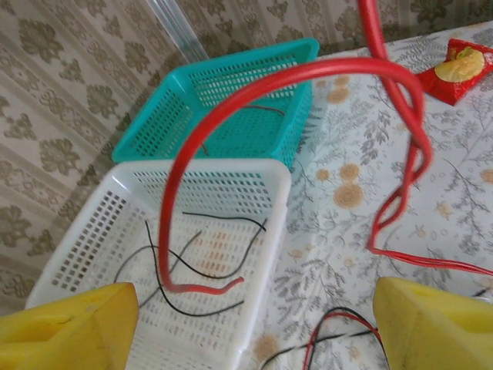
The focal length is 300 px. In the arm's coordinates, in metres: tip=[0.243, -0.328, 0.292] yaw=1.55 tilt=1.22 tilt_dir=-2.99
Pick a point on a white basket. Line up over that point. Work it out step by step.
White basket: pixel (229, 188)
Where the gripper would land: below the picture
Error right in the picture ≈ -0.126 m
Error up in the picture ≈ 0.241 m
Picture right, in the arm's axes = (cos(yaw), sin(yaw)) = (cos(1.55), sin(1.55)) = (0.021, 1.000)
Picture up, in the arm's axes = (-sin(yaw), cos(yaw)) = (-1.000, 0.021)
Move = error right * picture right + error up * picture up = -0.126 * (0.021, 1.000) + 0.241 * (-1.000, 0.021) = (-0.244, -0.121) m
Target = tip + move = (0.243, -0.328) + (-0.244, -0.121) = (-0.001, -0.449) m
Distance to move = sqrt((-0.244)^2 + (-0.121)^2) = 0.272 m
Lined up to begin with (within 0.02 m)? 0.272 >= 0.02, so no
